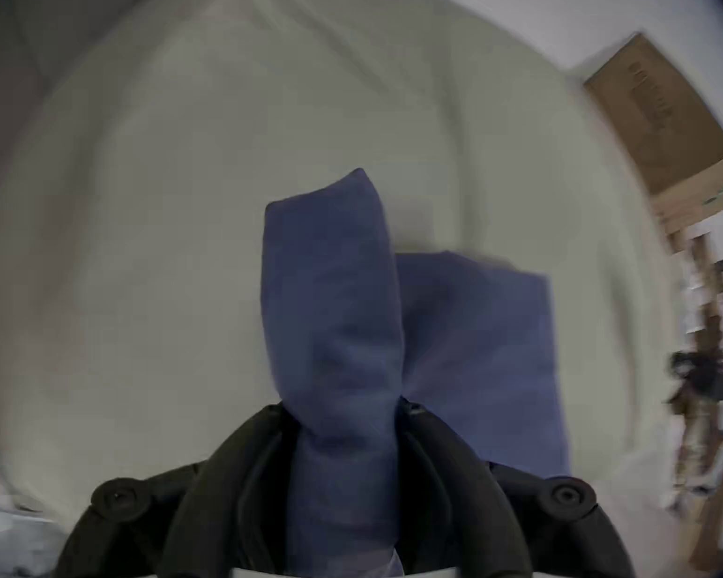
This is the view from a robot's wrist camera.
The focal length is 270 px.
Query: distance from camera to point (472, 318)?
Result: 19.7 centimeters
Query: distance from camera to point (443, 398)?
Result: 18.1 centimeters
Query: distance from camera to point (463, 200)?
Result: 22.4 centimeters
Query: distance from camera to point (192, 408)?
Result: 13.7 centimeters
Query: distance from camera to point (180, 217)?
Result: 15.9 centimeters
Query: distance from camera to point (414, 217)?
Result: 20.6 centimeters
